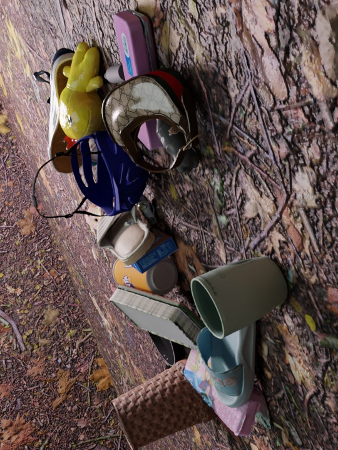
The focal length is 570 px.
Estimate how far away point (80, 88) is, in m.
1.093
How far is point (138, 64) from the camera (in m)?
0.866
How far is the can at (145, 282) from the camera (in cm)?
119.7
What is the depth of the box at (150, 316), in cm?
114.6
